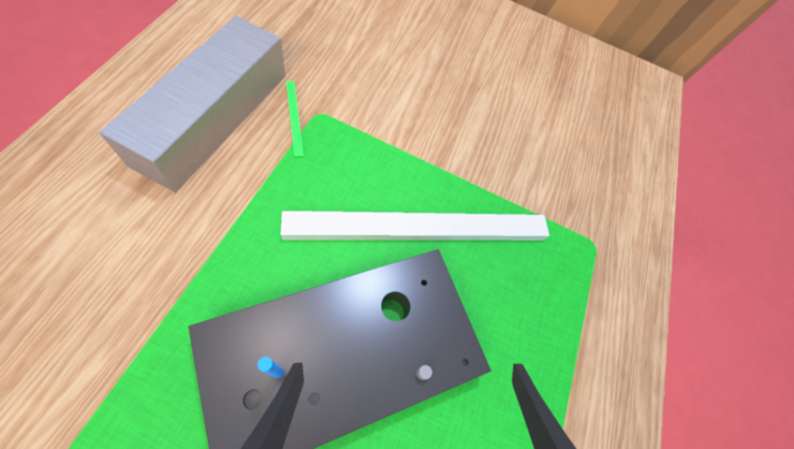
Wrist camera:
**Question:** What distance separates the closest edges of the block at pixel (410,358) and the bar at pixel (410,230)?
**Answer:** around 18 millimeters

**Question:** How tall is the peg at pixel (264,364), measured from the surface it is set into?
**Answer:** around 67 millimeters

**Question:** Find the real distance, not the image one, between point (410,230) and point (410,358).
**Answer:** around 108 millimeters

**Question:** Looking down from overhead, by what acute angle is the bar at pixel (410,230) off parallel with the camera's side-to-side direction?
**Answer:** around 4°

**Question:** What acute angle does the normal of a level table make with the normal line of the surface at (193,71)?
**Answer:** around 0°

